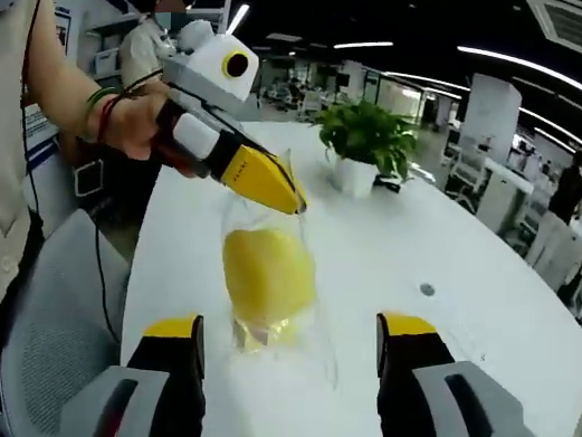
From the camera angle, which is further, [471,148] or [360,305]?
[471,148]

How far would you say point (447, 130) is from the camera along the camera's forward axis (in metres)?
4.34

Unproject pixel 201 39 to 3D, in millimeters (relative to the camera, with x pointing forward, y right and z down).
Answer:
(151, -78, -155)

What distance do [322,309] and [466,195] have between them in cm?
320.4

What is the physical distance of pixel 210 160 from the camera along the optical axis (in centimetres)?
14.2

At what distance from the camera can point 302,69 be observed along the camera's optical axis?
532.9 centimetres

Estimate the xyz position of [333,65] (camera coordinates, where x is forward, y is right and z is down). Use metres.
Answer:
(5.155, 1.113, -3.985)

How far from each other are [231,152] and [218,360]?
0.993 feet

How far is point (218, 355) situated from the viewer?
0.30 meters

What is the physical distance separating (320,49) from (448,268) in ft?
20.84

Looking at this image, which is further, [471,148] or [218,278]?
[471,148]

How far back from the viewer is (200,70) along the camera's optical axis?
0.15 metres

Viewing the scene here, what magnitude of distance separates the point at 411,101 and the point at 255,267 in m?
6.20

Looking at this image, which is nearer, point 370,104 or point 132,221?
point 370,104

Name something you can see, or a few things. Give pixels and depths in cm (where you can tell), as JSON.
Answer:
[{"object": "white table", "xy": [378, 263], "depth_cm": 51.9}, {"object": "yellow silicone block", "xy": [266, 268], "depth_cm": 15.5}, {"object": "potted plant", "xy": [366, 141], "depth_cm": 65.6}, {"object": "grey chair", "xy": [53, 329]}]

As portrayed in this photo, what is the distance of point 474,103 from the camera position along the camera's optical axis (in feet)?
11.62

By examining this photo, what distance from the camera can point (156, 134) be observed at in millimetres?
181

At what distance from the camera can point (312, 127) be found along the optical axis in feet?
5.87
